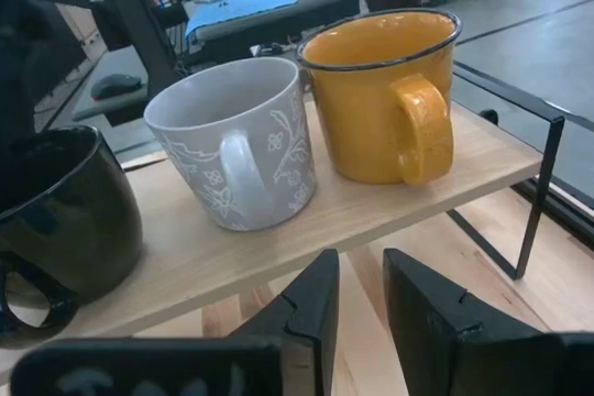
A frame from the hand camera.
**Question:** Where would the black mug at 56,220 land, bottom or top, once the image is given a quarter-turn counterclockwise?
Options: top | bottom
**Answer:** bottom

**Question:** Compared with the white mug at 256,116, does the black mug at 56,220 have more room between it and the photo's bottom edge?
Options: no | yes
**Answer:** no

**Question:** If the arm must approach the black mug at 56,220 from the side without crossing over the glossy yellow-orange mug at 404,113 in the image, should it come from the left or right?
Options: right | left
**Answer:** left

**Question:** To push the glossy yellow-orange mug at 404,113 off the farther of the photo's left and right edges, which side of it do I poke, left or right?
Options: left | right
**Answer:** right

